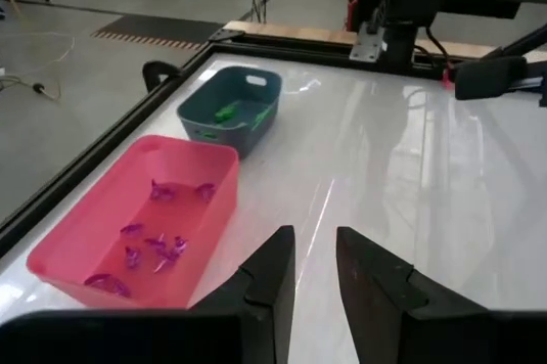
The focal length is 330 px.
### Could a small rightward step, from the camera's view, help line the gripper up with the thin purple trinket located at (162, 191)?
no

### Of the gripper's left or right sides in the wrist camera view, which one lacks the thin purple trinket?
right

